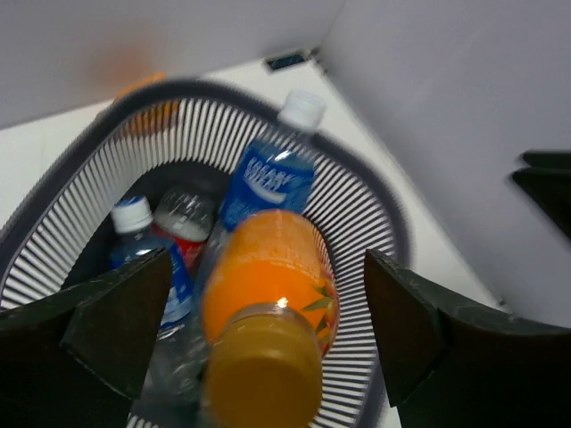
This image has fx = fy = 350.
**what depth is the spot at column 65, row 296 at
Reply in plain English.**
The z-distance from the camera to the spot at column 65, row 296 is 3.6 inches.

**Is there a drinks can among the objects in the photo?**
Yes, there is a can with a silver and red appearance.

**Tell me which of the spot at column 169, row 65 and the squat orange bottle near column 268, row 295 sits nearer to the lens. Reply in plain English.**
Of the spot at column 169, row 65 and the squat orange bottle near column 268, row 295, the camera is closer to the squat orange bottle near column 268, row 295.

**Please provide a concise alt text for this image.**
A view from a gripper camera shows a dark, ribbed basket containing several drink containers, with an orange bottle closest to the camera.

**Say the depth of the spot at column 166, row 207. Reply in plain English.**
The camera sees the spot at column 166, row 207 at a depth of 14.2 inches.

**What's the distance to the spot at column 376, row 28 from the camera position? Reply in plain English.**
The image puts the spot at column 376, row 28 at a depth of 26.8 inches.

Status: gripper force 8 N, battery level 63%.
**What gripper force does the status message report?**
The status message reports a gripper force of 8 N.

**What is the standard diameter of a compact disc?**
A standard compact disc has a diameter of 120 millimetres.

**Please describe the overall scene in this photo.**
The photo looks down into a dark basket with slatted sides, which holds several bottles and other drink containers. Dark gripper parts enter from the lower left and lower right, on either side of an orange bottle. The basket rests on a pale surface with grey panels behind it.

